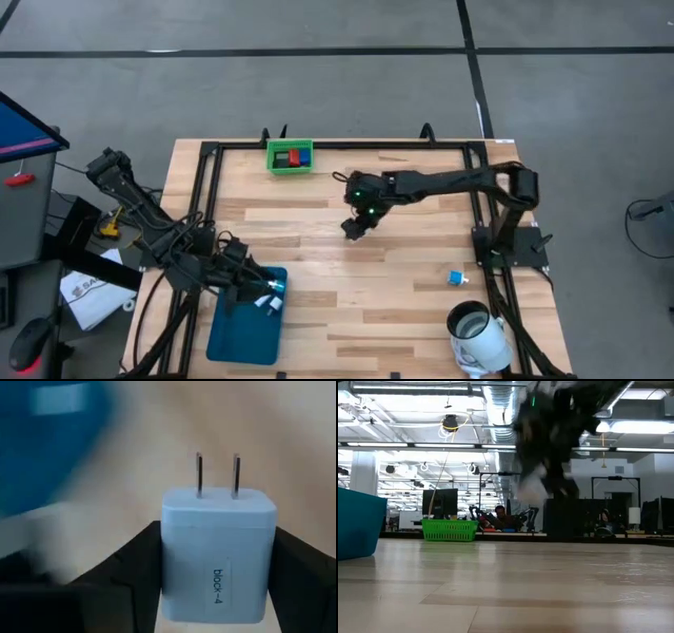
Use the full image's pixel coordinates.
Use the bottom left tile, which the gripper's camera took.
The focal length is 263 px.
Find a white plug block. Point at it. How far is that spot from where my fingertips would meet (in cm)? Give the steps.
Where the fingertips would meet: at (213, 533), depth: about 10.9 cm
White plug block: at (218, 554), depth: about 8.7 cm
Forward = object depth - fingertip depth = 8.7 - 10.9 = -2.2 cm
Right of the fingertips: about -0.1 cm
Down from the fingertips: about 0.3 cm
Total distance = sqrt(forward^2 + right^2 + down^2) = sqrt((-2.2)^2 + (-0.1)^2 + 0.3^2) = 2.2 cm
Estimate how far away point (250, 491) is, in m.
0.101
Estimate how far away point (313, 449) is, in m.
0.168
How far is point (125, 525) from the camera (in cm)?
28.2
